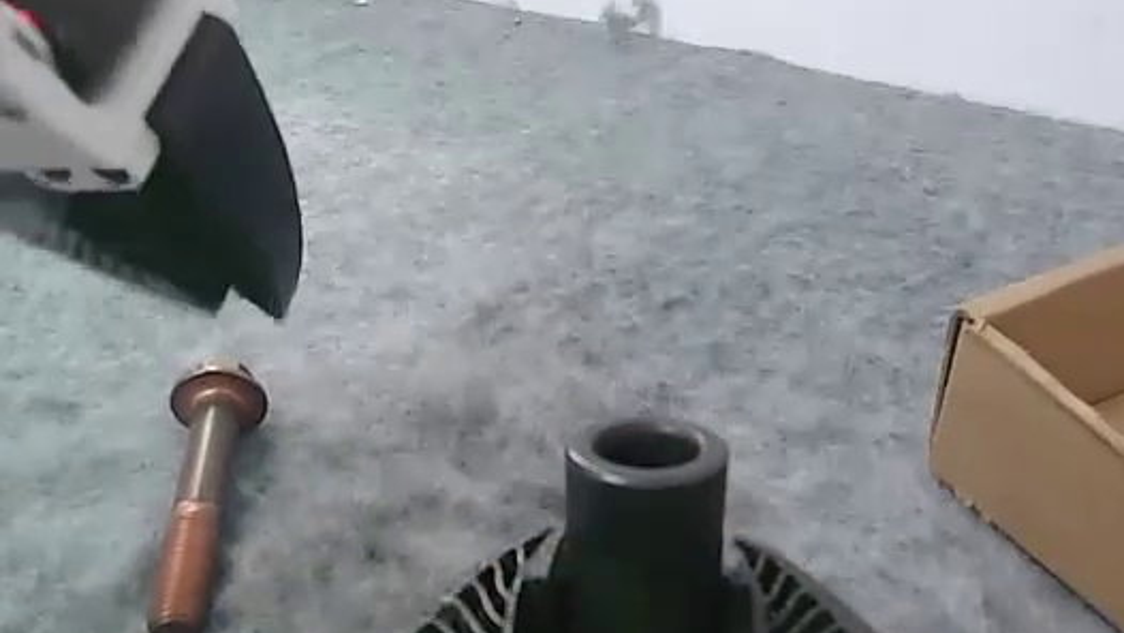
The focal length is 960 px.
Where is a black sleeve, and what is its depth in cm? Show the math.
Position in the image: (642, 567)
Opposite edges: (556, 581), (725, 583)
Apparent span = sqrt((725 - 556)**2 + (583 - 581)**2) = 169 px
Physical span ~ 2.0 cm
Distance from the camera = focal length * physical span / apparent span = 960 * 2.0 / 169 = 11.4 cm
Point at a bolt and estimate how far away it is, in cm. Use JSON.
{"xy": [197, 510], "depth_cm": 19.1}
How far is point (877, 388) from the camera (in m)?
0.238
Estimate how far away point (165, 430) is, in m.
0.224
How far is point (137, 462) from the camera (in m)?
0.214
